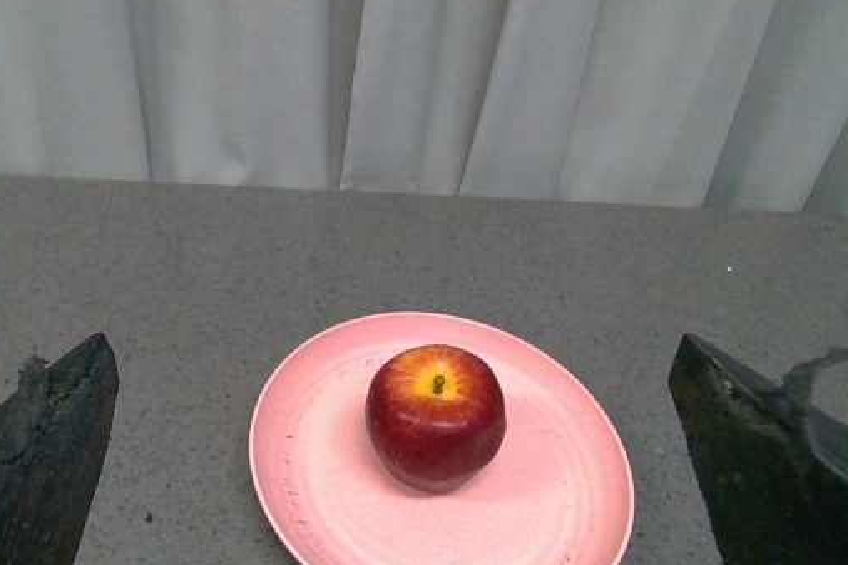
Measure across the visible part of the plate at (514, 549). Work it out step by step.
True size ≈ 22.3 cm
Opposite edges: (251, 468), (629, 468)
Size in the image = 629 - 251 = 378 px
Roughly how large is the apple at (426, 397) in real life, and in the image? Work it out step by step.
True size ≈ 7.8 cm
Opposite edges: (404, 351), (467, 478)
Size in the image = sqrt((467 - 404)^2 + (478 - 351)^2) = 142 px
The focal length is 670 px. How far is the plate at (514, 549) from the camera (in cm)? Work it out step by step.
Distance from the camera = focal length * true size / size in the image = 670 * 22.3 / 378 = 39.5 cm
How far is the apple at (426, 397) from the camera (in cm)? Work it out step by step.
Distance from the camera = focal length * true size / size in the image = 670 * 7.8 / 142 = 36.8 cm
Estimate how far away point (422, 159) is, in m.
0.700
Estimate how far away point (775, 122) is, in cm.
67.9
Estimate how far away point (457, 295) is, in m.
0.566
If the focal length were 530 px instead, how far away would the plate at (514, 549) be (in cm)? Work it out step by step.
Distance from the camera = focal length * true size / size in the image = 530 * 22.3 / 378 = 31.3 cm
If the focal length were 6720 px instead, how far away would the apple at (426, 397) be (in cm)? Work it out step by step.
Distance from the camera = focal length * true size / size in the image = 6720 * 7.8 / 142 = 369.1 cm
